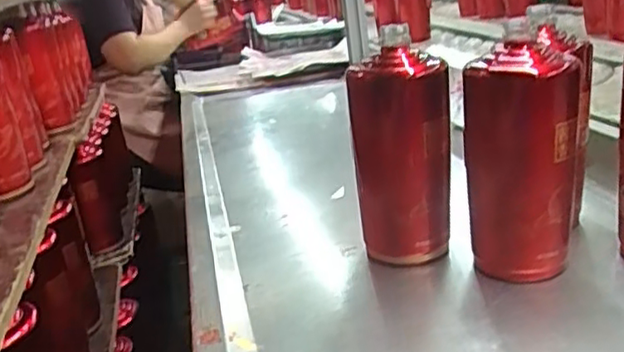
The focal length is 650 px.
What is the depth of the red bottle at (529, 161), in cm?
50.8
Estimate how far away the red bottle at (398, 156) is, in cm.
57.3
